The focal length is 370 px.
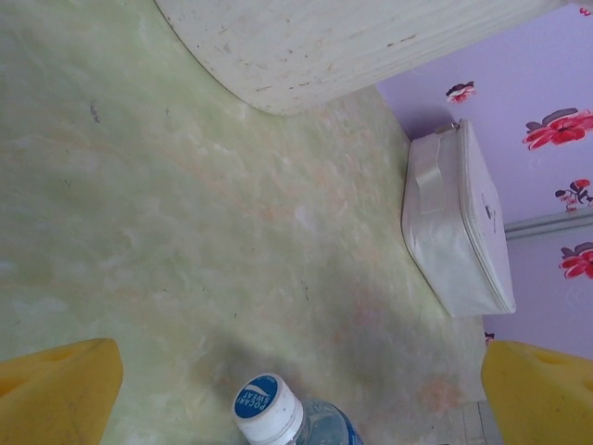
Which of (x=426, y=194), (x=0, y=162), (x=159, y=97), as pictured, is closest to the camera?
(x=0, y=162)

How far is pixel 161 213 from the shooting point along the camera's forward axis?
0.653ft

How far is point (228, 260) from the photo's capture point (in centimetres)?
23.0

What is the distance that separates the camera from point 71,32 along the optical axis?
0.594ft

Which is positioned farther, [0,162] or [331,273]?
[331,273]

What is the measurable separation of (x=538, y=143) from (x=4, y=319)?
2.532 feet

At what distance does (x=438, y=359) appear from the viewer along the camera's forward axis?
0.493m

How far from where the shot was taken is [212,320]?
21.0 centimetres

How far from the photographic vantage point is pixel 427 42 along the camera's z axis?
8.75 inches

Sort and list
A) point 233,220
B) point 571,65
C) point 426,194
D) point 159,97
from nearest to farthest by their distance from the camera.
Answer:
point 159,97 < point 233,220 < point 426,194 < point 571,65

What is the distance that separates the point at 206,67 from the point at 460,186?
0.353 meters

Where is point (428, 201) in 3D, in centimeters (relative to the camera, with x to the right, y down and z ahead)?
(17.6, -2.7, 48.4)

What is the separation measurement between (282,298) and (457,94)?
496mm

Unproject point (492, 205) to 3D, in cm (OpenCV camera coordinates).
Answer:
(31.9, -2.7, 59.0)

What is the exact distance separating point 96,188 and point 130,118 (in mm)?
47

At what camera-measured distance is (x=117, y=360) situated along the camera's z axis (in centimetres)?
9.3

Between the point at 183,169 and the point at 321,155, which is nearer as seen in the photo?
the point at 183,169

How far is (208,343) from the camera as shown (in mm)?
204

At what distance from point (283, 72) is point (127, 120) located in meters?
0.109

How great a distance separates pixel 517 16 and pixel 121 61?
0.224m

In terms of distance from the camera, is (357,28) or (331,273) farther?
(331,273)

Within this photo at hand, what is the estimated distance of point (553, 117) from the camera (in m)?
0.600

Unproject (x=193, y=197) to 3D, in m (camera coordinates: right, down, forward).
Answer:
(-0.062, -0.015, 0.219)
